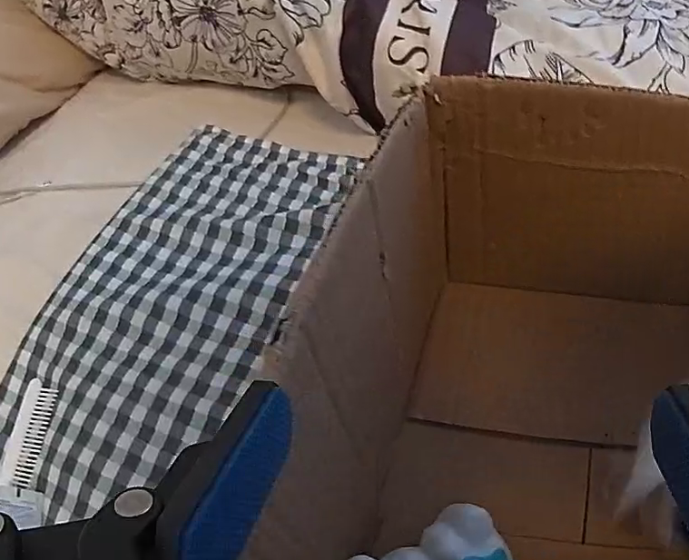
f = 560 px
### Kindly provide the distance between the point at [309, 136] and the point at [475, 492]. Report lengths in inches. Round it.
13 in

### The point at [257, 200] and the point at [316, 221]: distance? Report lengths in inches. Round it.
2 in

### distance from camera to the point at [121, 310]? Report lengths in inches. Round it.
14 in

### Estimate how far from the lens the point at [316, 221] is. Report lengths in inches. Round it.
16 in

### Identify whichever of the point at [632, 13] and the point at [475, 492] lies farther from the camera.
The point at [632, 13]

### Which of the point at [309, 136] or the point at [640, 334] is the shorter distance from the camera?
The point at [640, 334]

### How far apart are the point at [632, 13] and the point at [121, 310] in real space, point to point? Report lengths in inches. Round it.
20 in

